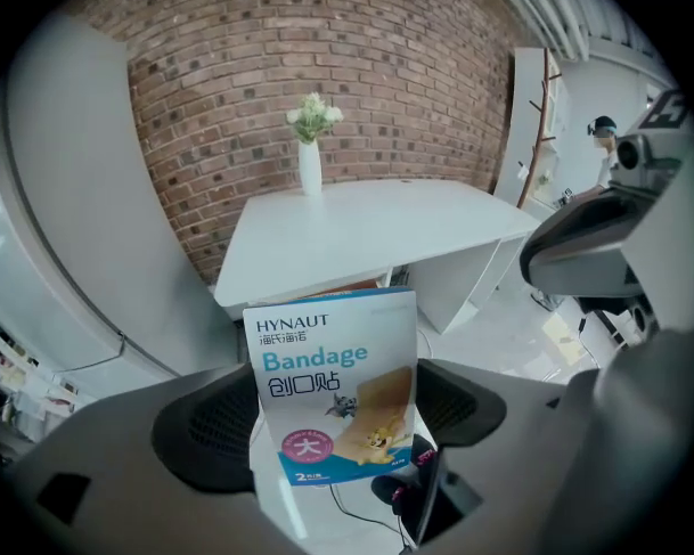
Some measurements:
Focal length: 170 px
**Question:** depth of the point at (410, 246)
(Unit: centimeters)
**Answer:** ~32.8 cm

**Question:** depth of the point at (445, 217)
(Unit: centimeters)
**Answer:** ~45.2 cm

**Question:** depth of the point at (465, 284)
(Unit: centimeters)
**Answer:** ~74.9 cm

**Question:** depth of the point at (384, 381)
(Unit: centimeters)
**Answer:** ~9.5 cm

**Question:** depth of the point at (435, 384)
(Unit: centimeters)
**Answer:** ~7.8 cm

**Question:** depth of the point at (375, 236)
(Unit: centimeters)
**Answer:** ~35.6 cm

